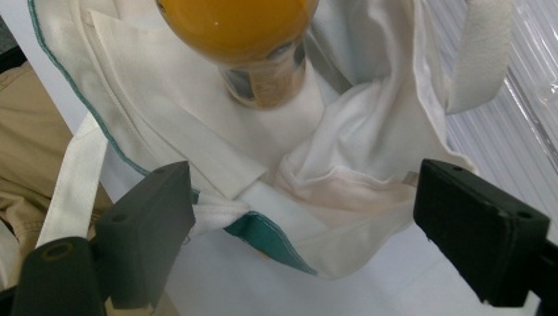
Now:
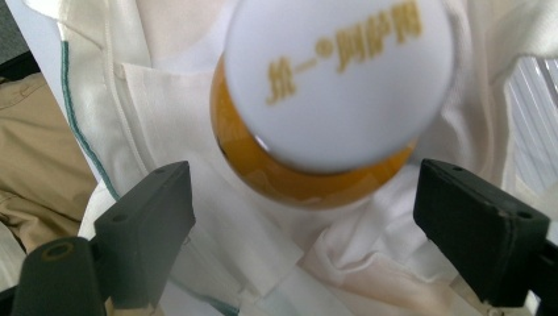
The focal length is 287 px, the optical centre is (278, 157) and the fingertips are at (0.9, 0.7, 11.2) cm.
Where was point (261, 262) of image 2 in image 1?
[226, 171]
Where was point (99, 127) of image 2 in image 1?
[67, 48]
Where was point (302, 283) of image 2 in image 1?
[269, 196]
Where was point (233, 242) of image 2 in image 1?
[201, 157]
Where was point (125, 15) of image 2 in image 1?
out of view
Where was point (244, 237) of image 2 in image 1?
[210, 153]
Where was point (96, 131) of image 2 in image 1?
[64, 51]
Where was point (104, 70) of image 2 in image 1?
[71, 10]
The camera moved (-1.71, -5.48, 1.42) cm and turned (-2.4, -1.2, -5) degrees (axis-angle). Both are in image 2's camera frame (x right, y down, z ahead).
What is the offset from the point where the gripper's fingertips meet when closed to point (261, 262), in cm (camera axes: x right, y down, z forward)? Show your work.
Match in image 1: (226, 171)
Lens distortion: small
Without the rotation = (226, 171) rotated by (2.4, 1.2, 5) degrees = (232, 155)
Disparity in y = 155 - 262 = -107 px
Pixels from centre = 155 - 157 = -2 px
Depth = (focal length · move down - pixels from centre · move ahead) / disparity = (287 · (-5.48) - (-2) · 1.42) / (-107) = (-1572.76 - (-2.84)) / (-107) = -1569.92 / (-107) = 14.7 cm
Right of the camera = (x - centre x) · depth / focal length = (261 - 278) · 14.7 / 287 = -0.9 cm
Down from the camera = (y - centre y) · depth / focal length = (262 - 157) · 14.7 / 287 = 5.4 cm
From the fingertips = (right, down, depth) - fingertips = (-0.9, 5.4, 14.7) - (0.9, 0.7, 11.2) = (-1.8, 4.7, 3.5) cm
Would closing now pinch that exact spot? no
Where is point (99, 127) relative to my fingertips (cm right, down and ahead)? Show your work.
Match in image 1: (67, 48)
Lens distortion: small
Without the rotation = (67, 48) rotated by (2.4, 1.2, 5) degrees = (83, 18)
Disparity in y = 18 - 127 = -109 px
Pixels from centre = 18 - 157 = -139 px
Depth = (focal length · move down - pixels from centre · move ahead) / disparity = (287 · (-5.48) - (-139) · 1.42) / (-109) = (-1572.76 - (-197.38)) / (-109) = -1375.38 / (-109) = 12.6 cm
Right of the camera = (x - centre x) · depth / focal length = (99 - 278) · 12.6 / 287 = -7.9 cm
Down from the camera = (y - centre y) · depth / focal length = (127 - 157) · 12.6 / 287 = -1.3 cm
From the fingertips = (right, down, depth) - fingertips = (-7.9, -1.3, 12.6) - (0.9, 0.7, 11.2) = (-8.8, -2.0, 1.4) cm
Would closing now pinch that exact spot? no
